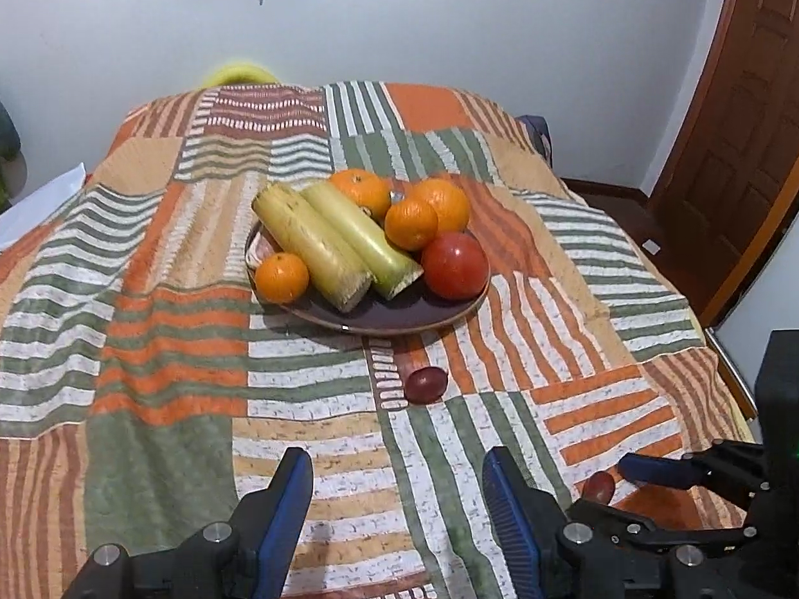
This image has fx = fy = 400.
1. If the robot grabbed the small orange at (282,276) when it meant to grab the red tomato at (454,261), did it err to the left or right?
left
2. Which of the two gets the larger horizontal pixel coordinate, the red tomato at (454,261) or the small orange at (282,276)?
the red tomato
